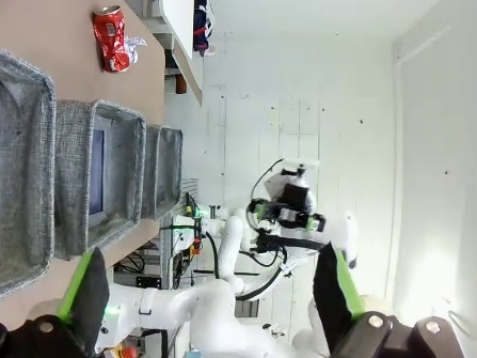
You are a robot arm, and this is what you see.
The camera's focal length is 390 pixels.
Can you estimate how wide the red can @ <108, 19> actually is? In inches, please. The red can @ <108, 19> is roughly 1.9 inches across.
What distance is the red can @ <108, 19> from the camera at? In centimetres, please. The distance from the camera to the red can @ <108, 19> is 67.2 centimetres.
